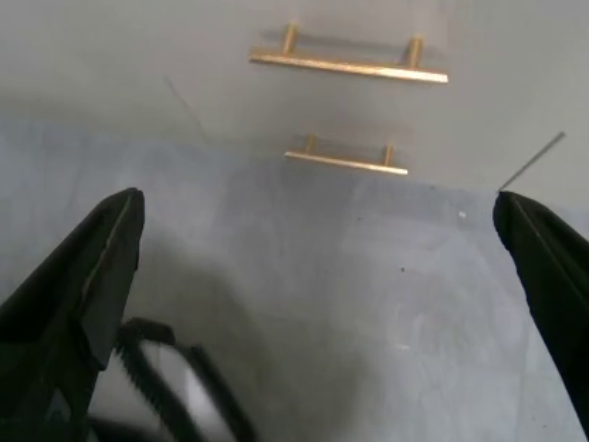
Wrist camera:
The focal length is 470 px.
[request] Where along the depth axis is the surface at (180, 279), counting from the camera (mm)? Leave out the unit.
[reply] 763
[request] Where along the depth axis is the surface at (567, 40), counting from the camera (mm)? Leave out the unit.
[reply] 248
[request] Where along the depth axis is the surface at (464, 275), counting from the camera (mm)? Leave out the unit.
[reply] 705
[request] Where along the depth axis is the surface at (339, 414), counting from the camera (mm)? Leave out the unit.
[reply] 688
[request] Where along the depth axis is the surface at (562, 152), counting from the camera (mm)? Leave out the unit.
[reply] 375
[request] Where along the depth axis is the surface at (473, 280), counting from the camera (mm)? Leave out the unit.
[reply] 702
